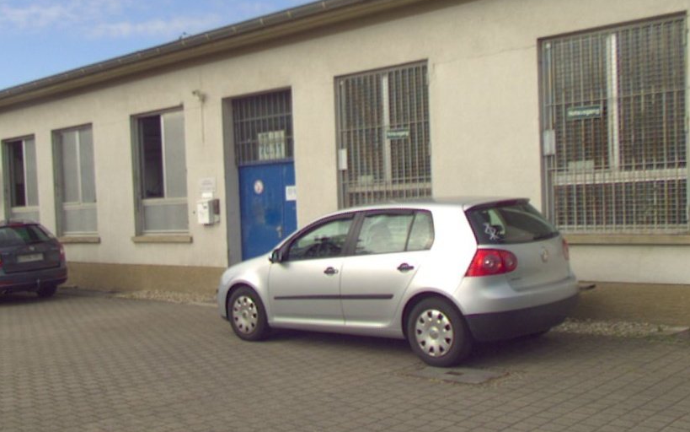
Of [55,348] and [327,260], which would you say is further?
[55,348]

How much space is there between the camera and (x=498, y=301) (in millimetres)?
7376

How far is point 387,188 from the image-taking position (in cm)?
1167

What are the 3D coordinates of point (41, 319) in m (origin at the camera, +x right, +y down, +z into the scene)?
(-4.61, 1.52, 12.30)

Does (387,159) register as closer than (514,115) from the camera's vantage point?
No

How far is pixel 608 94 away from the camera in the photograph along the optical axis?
9.59 meters

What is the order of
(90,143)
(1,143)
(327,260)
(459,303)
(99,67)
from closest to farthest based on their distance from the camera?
(459,303) < (327,260) < (99,67) < (90,143) < (1,143)

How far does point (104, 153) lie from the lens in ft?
52.3

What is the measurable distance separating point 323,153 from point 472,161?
2.46 m

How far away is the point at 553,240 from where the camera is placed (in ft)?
26.1

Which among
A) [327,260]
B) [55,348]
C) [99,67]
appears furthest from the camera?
[99,67]

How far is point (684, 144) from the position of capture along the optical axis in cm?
922

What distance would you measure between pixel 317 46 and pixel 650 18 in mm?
4650

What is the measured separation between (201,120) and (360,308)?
22.1 feet

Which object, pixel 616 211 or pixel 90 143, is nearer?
pixel 616 211

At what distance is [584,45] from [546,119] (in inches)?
34.8

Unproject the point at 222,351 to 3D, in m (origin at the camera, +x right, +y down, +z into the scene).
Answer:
(-1.31, 1.40, 8.84)

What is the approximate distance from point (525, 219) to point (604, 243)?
1.59 metres

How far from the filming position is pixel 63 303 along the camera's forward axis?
14.1 meters

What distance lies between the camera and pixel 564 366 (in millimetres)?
7482

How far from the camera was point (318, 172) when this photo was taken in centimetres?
1232

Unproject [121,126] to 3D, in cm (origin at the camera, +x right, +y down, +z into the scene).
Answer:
(-423, -164, 1553)

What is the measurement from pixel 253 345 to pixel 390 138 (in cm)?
539
